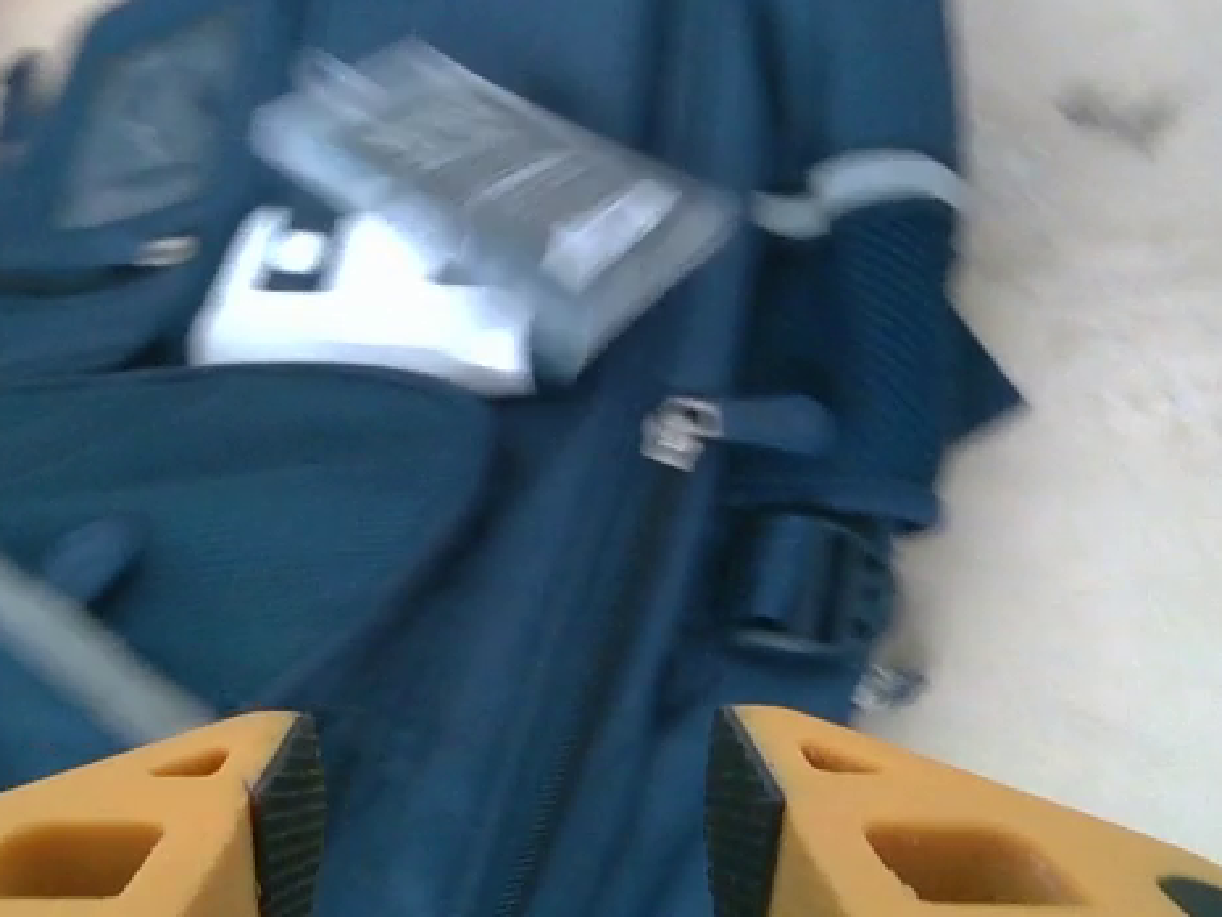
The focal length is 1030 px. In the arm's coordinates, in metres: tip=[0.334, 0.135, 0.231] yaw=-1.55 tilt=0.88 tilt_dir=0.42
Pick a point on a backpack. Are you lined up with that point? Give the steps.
Backpack: pixel (375, 509)
Spot straight below the gripper: (865, 751)
Gap right in the image ≈ -0.075 m
Gap up in the image ≈ 0.050 m
Image right, in the arm's axes = (cos(yaw), sin(yaw)) = (cos(-1.55), sin(-1.55)) = (0.021, -1.000)
Image up, in the arm's axes = (-sin(yaw), cos(yaw)) = (1.000, 0.021)
Move = gap right · image right + gap up · image up = -0.075 · (0.021, -1.000) + 0.050 · (1.000, 0.021) = (0.048, 0.076) m
Target = tip + move = (0.334, 0.135) + (0.048, 0.076) = (0.382, 0.211) m
Length of the move = √(0.048² + 0.076²) = 0.090 m
Lined up (within 0.02 m)? 0.090 ≥ 0.02, so no
